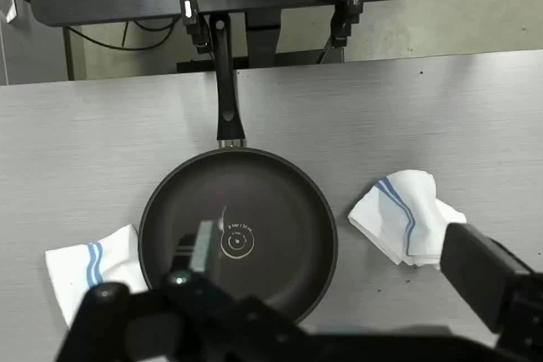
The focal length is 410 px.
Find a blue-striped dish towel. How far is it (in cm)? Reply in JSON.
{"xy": [399, 215], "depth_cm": 68.3}
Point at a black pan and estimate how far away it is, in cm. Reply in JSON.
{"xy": [238, 184], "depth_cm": 68.5}
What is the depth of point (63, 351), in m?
0.086
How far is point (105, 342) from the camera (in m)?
0.088
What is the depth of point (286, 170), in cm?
64.9
